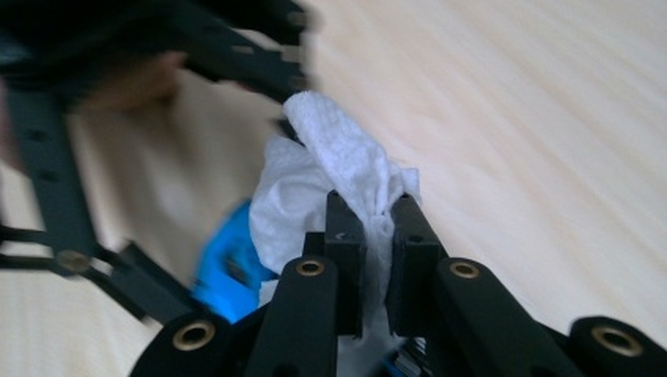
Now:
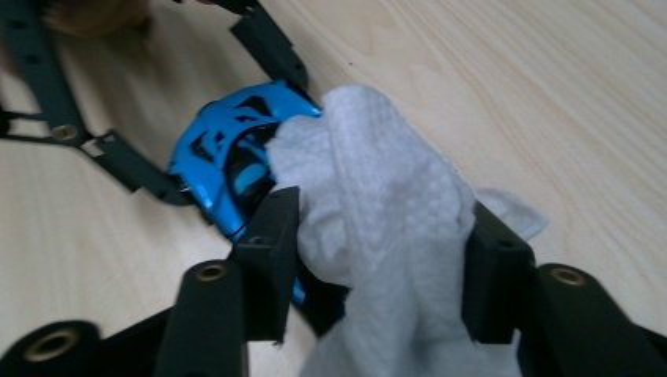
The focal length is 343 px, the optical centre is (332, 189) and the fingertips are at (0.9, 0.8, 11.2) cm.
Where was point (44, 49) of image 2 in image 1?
[64, 164]
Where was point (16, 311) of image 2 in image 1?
out of view
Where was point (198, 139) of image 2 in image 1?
[231, 251]
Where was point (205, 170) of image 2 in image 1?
[240, 295]
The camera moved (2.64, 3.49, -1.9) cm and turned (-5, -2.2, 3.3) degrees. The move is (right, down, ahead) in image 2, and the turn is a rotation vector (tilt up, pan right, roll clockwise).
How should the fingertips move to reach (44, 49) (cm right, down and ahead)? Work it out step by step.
Match in image 1: (64, 164)
Lens distortion: small
Without the rotation = (64, 164) rotated by (5, 2.2, -3.3) degrees = (81, 150)
Shift in y = 150 - 49 = 101 px
Pixels from centre = 150 - 189 = -39 px
Depth = (focal length * move down - pixels from centre * move ahead) / shift = (343 * 3.49 - (-39) * (-1.9)) / 101 = (1197.07 - 74.1) / 101 = 1122.97 / 101 = 11.1 cm
Right of the camera = (x - centre x) * depth / focal length = (44 - 332) * 11.1 / 343 = -9.3 cm
Down from the camera = (y - centre y) * depth / focal length = (49 - 189) * 11.1 / 343 = -4.5 cm
Offset = (right, down, depth) - fingertips = (-9.3, -4.5, 11.1) - (0.9, 0.8, 11.2) = (-10.2, -5.3, -0.1) cm
Between the fingers? no
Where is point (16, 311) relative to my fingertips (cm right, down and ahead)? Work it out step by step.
Match in image 1: out of view, so can't triangulate
Depth ~ 14.4 cm
Right of the camera ~ -13.4 cm
Down from the camera ~ 5.2 cm
Offset = (right, down, depth) - fingertips = (-13.4, 5.2, 14.4) - (0.9, 0.8, 11.2) = (-14.3, 4.4, 3.2) cm
Between the fingers? no
